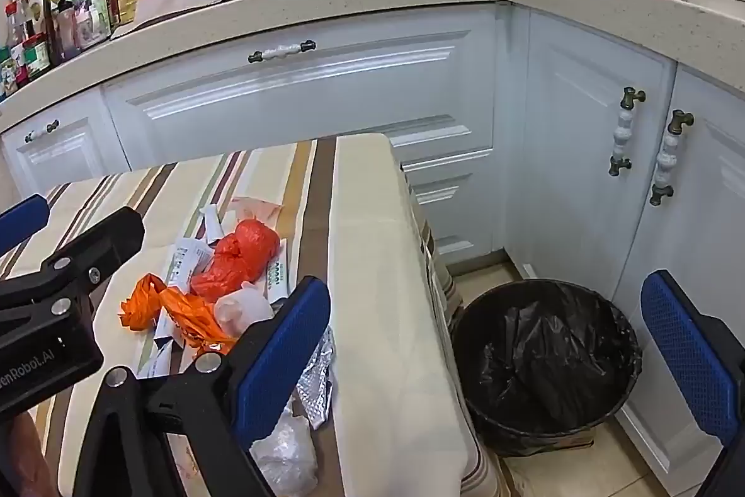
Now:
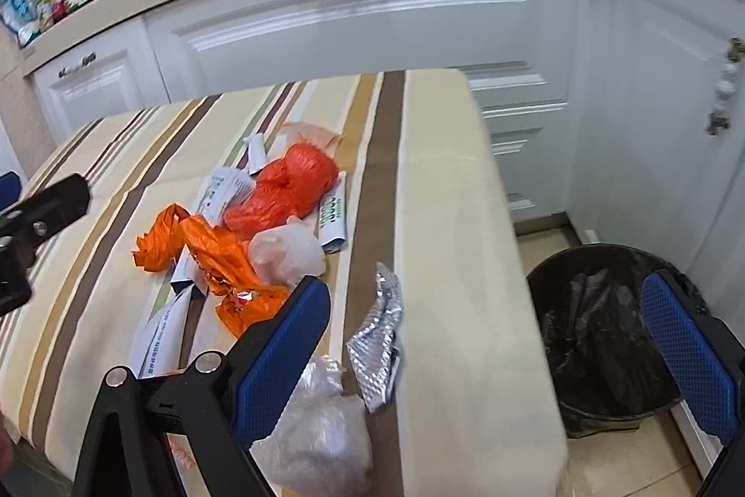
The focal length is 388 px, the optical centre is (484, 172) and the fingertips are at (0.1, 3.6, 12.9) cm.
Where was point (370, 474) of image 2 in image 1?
[317, 474]
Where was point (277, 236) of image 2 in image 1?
[235, 300]
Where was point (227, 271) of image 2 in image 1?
[199, 328]
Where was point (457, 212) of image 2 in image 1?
[377, 270]
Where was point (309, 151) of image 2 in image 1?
[254, 226]
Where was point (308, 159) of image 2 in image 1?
[254, 233]
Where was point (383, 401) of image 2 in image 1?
[322, 420]
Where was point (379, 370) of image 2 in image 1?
[318, 397]
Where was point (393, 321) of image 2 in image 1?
[326, 360]
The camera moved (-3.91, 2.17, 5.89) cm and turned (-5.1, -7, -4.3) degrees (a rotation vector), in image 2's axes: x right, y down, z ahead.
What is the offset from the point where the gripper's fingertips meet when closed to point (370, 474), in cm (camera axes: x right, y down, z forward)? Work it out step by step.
Match in image 1: (317, 474)
Lens distortion: too large to triangulate
Depth ≈ 13.5 cm
Right of the camera ≈ -5.4 cm
Down from the camera ≈ 14.2 cm
From the fingertips = (right, down, depth) - fingertips = (-5.4, 14.2, 13.5) - (0.1, 3.6, 12.9) = (-5.5, 10.6, 0.6) cm
If I closed now, would that point be between the fingertips? no
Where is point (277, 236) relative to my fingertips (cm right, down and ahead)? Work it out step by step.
Match in image 1: (235, 300)
Lens distortion: too large to triangulate
Depth ≈ 19.3 cm
Right of the camera ≈ -11.6 cm
Down from the camera ≈ 3.6 cm
From the fingertips = (right, down, depth) - fingertips = (-11.6, 3.6, 19.3) - (0.1, 3.6, 12.9) = (-11.7, 0.0, 6.4) cm
If I closed now, would that point be between the fingertips? no
